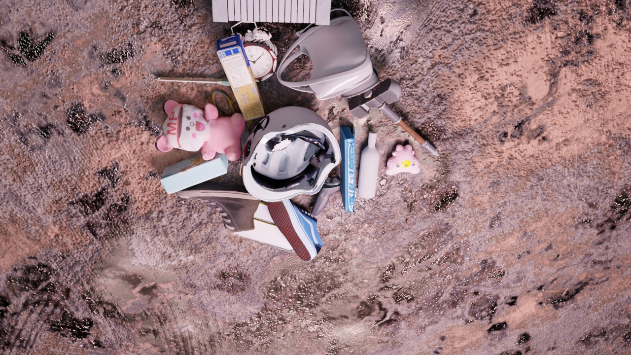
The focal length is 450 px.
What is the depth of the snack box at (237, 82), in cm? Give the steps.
Opposite edges: (226, 37), (254, 119)
True size ≈ 20.4 cm
Size in the image = √((254 − 226)² + (119 − 37)²) = 87 px
Distance = focal length × true size / size in the image = 450 × 20.4 / 87 = 105.5 cm
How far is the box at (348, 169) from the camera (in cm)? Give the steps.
Opposite edges: (347, 126), (347, 211)
True size ≈ 23.8 cm
Size in the image = 211 − 126 = 85 px
Distance = focal length × true size / size in the image = 450 × 23.8 / 85 = 126.0 cm
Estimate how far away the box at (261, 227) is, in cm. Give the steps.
Opposite edges: (233, 232), (293, 250)
True size ≈ 18.5 cm
Size in the image = √((293 − 233)² + (250 − 232)²) = 63 px
Distance = focal length × true size / size in the image = 450 × 18.5 / 63 = 132.1 cm
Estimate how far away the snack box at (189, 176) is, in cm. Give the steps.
Opposite edges: (161, 183), (227, 158)
True size ≈ 18.9 cm
Size in the image = √((227 − 161)² + (183 − 158)²) = 71 px
Distance = focal length × true size / size in the image = 450 × 18.9 / 71 = 119.8 cm
